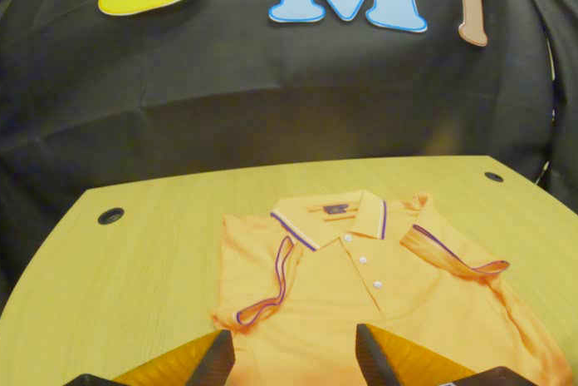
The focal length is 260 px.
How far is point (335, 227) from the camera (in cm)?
37.5
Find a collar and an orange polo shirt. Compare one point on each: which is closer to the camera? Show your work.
Collar: pixel (295, 209), depth ~ 41.7 cm
Orange polo shirt: pixel (354, 257), depth ~ 32.6 cm
Depths: 32.6 < 41.7
Closer to the camera: orange polo shirt
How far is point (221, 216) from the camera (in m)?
0.42
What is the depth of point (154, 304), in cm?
26.3
